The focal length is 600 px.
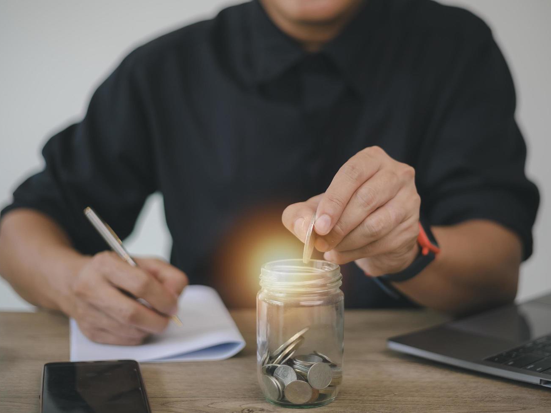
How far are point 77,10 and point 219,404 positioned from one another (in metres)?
2.21

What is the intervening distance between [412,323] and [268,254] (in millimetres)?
418

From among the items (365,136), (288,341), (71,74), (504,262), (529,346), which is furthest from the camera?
(71,74)

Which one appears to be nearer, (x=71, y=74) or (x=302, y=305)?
(x=302, y=305)

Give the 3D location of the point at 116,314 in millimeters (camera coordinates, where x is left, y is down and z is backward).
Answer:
(221, 150, -848)

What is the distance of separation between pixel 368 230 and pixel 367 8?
76 centimetres

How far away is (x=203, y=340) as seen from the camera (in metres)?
0.84

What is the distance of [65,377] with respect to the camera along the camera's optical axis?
0.70 meters

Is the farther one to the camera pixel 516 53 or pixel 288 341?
pixel 516 53

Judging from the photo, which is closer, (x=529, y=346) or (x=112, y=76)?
(x=529, y=346)

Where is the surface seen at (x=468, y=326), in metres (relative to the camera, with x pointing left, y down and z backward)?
(-0.30, 0.18, -0.91)

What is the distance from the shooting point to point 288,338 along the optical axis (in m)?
0.65

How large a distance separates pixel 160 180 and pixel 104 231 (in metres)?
0.49

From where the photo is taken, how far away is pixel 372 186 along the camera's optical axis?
27.3 inches

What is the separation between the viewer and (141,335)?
868 millimetres

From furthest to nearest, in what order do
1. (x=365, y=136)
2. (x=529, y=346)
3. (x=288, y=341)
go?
(x=365, y=136)
(x=529, y=346)
(x=288, y=341)

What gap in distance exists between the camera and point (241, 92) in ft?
4.28

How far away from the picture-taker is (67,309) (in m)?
0.96

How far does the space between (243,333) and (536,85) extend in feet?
7.08

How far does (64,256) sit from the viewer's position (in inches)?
40.2

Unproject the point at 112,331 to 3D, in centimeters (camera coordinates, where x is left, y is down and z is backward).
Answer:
(23, 18, -86)

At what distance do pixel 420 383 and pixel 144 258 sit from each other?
1.48 ft

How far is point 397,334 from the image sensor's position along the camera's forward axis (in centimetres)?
94
